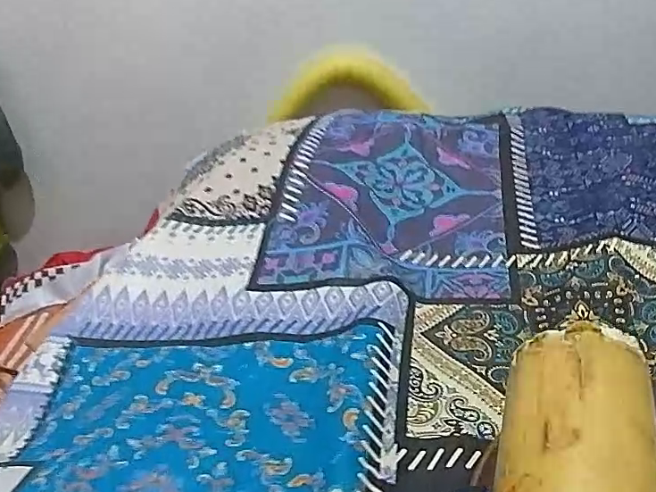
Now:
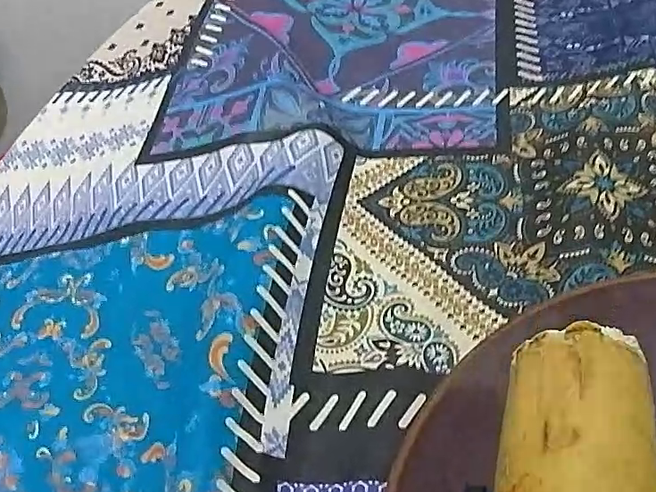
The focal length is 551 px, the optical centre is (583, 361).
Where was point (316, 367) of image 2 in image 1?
[408, 434]
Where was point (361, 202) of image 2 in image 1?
[423, 334]
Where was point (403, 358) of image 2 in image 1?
[465, 430]
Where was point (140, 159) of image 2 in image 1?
[250, 286]
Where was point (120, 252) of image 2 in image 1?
[246, 352]
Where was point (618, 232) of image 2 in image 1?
hidden
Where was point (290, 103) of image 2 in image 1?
[367, 259]
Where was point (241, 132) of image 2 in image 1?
[332, 277]
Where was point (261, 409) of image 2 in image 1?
[378, 455]
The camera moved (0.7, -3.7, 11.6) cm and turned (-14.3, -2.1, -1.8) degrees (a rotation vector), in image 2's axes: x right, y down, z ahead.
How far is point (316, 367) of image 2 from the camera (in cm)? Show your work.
Same point in image 1: (408, 434)
Lens distortion: too large to triangulate
Depth by eye ≈ 17.0 cm
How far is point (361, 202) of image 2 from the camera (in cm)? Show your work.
Same point in image 1: (423, 334)
Lens distortion: too large to triangulate
Depth by eye ≈ 21.6 cm
